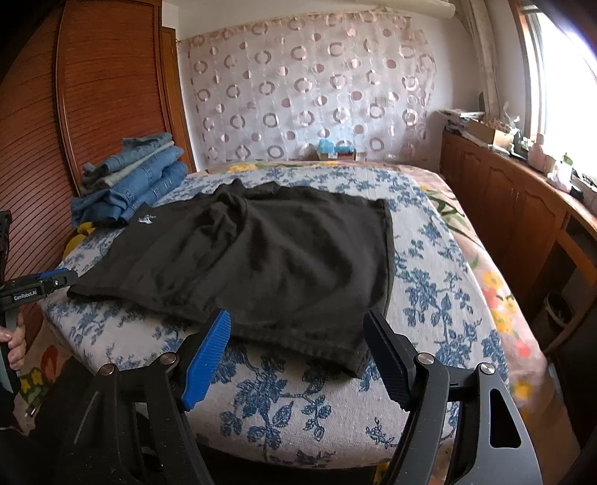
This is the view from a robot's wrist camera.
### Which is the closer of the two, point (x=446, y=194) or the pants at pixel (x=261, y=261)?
The nearer one is the pants at pixel (x=261, y=261).

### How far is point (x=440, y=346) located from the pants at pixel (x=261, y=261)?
Looks like 18.7 cm.

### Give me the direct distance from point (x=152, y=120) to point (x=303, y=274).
They're about 135.2 cm apart.

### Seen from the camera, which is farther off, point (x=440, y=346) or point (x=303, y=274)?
Point (x=303, y=274) is further away.

